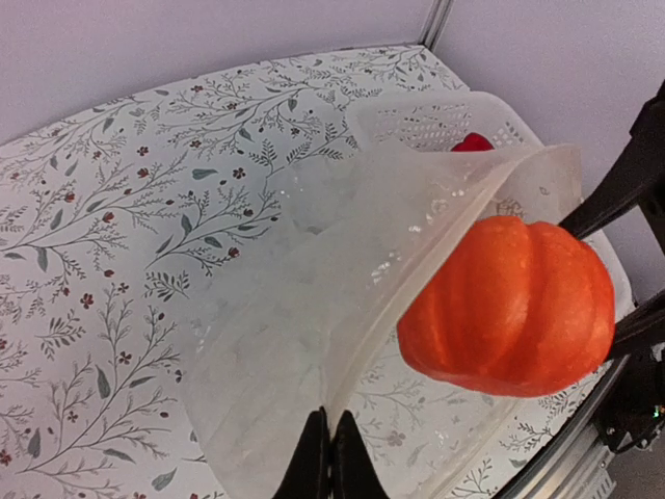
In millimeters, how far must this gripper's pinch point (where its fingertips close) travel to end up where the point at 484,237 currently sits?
70

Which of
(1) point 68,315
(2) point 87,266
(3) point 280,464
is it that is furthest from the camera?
(2) point 87,266

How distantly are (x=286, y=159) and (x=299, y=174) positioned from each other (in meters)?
0.031

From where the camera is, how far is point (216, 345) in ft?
1.035

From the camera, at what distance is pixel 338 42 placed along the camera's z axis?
614 millimetres

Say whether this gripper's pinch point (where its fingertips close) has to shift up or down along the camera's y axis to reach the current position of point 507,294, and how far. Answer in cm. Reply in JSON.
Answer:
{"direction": "up", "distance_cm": 3.9}

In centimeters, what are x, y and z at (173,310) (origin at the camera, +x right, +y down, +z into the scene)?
(-15.9, 6.6, 33.3)

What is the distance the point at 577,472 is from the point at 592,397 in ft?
0.344

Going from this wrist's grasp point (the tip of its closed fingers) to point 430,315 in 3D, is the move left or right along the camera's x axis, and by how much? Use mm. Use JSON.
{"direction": "right", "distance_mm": 30}

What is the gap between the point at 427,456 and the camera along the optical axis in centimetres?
30.2

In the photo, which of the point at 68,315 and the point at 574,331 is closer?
the point at 574,331

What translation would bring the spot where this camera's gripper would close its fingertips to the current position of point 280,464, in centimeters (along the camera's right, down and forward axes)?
(-4.3, 13.9, 17.3)

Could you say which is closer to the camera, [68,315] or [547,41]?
[68,315]

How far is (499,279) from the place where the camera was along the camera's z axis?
88 mm

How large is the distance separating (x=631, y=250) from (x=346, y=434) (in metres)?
0.662

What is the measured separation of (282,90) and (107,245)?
0.344m

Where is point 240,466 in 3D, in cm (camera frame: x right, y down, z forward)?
(-7.9, 19.6, 26.6)

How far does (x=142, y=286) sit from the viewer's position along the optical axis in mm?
338

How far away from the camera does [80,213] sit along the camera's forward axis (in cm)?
36.1

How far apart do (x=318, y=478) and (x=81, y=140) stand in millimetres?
538

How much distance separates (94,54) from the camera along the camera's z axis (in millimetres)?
387

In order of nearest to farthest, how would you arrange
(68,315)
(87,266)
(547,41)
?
(68,315)
(87,266)
(547,41)

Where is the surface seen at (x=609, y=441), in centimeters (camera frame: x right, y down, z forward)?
(37.1, 26.0, 31.7)

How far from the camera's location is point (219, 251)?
37.3 centimetres

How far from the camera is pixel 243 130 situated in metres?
0.464

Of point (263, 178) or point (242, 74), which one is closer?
point (263, 178)

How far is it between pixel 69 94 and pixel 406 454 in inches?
25.86
